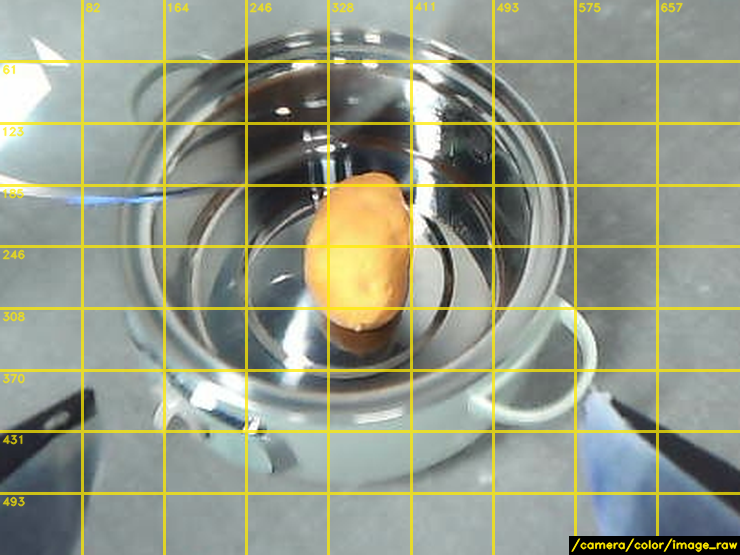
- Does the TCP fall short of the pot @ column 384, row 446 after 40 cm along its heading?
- no
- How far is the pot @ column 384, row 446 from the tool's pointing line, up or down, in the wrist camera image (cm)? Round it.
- 17 cm down
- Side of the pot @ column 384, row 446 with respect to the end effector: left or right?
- right
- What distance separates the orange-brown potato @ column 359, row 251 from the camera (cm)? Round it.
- roughly 45 cm
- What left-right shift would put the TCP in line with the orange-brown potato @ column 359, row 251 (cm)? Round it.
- 1 cm right
